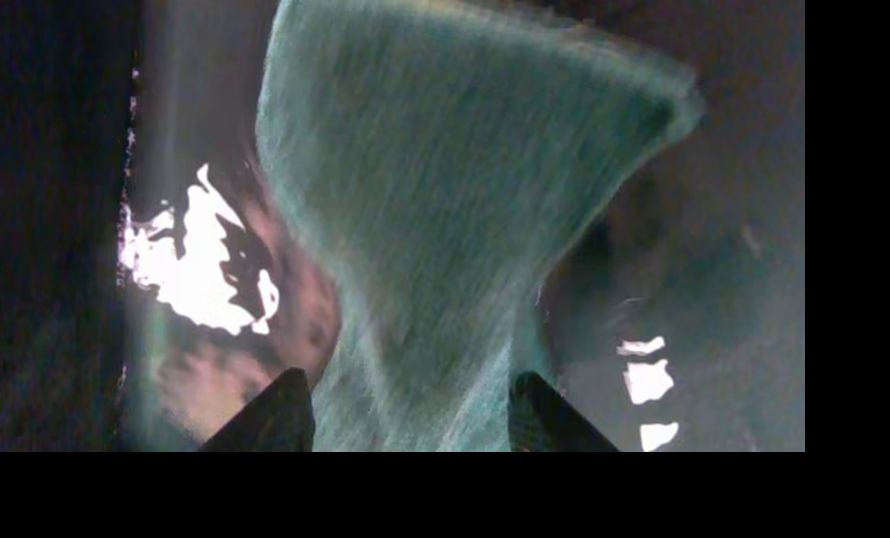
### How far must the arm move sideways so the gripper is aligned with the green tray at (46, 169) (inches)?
2.7 inches to the left, more or less.

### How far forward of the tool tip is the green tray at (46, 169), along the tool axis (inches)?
Around 0.7 inches forward.

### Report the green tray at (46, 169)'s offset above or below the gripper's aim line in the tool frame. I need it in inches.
Looks like 1.5 inches up.

